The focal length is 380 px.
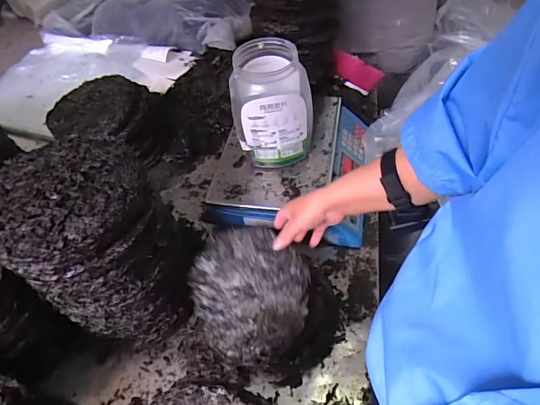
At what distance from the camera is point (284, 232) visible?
55.1 centimetres

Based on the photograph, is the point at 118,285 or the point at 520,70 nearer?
the point at 520,70

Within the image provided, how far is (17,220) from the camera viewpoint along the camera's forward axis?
18.51 inches

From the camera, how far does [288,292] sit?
587mm

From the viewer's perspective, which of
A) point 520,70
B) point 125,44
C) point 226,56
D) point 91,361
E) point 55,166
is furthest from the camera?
point 125,44

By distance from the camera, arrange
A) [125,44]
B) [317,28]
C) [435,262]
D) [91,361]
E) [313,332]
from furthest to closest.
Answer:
[125,44] → [317,28] → [91,361] → [313,332] → [435,262]

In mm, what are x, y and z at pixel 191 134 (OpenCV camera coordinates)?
(-188, -166, 935)

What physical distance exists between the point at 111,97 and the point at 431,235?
29.91 inches

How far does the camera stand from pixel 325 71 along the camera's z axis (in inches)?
37.84

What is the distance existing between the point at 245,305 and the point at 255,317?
0.024 metres

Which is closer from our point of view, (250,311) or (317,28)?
(250,311)

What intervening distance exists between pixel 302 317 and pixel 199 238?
0.316 meters

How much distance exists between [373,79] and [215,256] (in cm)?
65.1

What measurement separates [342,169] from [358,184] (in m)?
0.309

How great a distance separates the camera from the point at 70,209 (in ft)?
1.550

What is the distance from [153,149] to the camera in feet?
2.979

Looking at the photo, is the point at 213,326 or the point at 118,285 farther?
the point at 213,326

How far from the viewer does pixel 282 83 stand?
60.9cm

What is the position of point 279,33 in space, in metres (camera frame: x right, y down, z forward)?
(0.021, -0.379, 0.851)

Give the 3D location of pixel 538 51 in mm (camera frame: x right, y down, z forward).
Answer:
(168, -94, 229)

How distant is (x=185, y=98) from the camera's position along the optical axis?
3.249 ft

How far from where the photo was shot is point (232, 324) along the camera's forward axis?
58.7 cm

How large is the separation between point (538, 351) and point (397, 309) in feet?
0.390
